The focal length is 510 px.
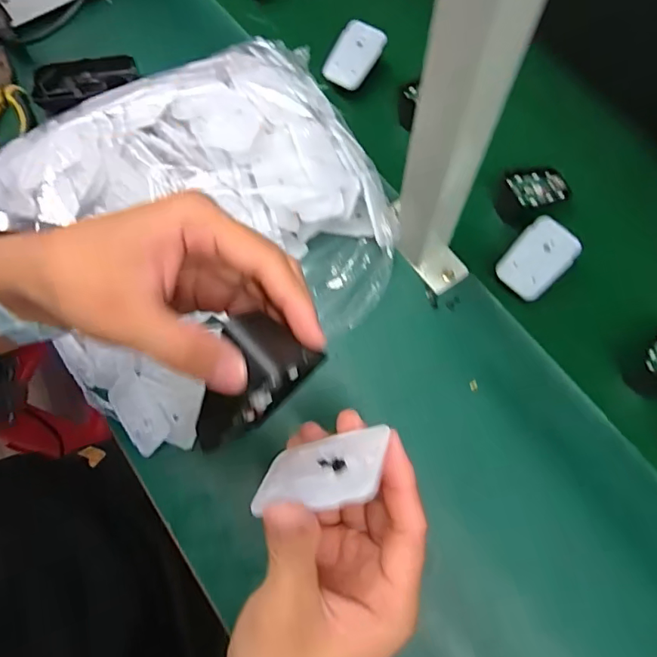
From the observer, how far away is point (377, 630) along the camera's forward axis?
222mm

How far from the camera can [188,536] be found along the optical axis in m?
0.406

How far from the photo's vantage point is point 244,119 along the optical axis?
1.490 ft

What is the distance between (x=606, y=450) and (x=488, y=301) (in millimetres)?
156

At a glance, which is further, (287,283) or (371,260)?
(371,260)

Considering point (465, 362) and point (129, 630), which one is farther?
point (465, 362)

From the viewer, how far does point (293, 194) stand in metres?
0.449

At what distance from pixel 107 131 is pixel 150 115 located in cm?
4.1

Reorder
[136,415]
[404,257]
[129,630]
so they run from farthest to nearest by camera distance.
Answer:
[404,257], [136,415], [129,630]

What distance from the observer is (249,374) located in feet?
0.702

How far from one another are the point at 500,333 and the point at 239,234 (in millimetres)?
295

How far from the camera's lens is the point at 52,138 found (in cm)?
46.4

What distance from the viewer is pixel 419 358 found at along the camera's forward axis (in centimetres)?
45.6

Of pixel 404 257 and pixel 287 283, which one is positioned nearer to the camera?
pixel 287 283

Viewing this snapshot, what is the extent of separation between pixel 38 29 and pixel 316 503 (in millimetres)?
648

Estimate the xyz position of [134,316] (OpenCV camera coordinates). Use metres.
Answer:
(-0.080, -0.005, 0.210)

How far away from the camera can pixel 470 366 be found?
0.446 m

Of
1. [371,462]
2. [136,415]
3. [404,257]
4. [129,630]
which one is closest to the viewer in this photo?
[371,462]

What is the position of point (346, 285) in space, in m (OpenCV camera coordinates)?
(0.017, -0.041, 0.476)

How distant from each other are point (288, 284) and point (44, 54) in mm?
541

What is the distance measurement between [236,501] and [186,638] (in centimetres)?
10.0

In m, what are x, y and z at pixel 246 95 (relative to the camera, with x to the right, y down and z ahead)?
(-0.075, -0.212, 0.461)

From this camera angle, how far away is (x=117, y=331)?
21.2cm
